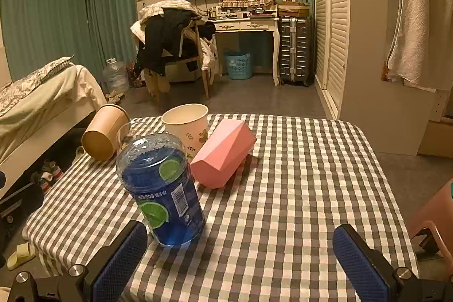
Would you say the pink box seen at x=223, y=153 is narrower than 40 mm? no
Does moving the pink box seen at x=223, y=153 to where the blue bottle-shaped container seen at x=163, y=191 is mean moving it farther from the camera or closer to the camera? closer
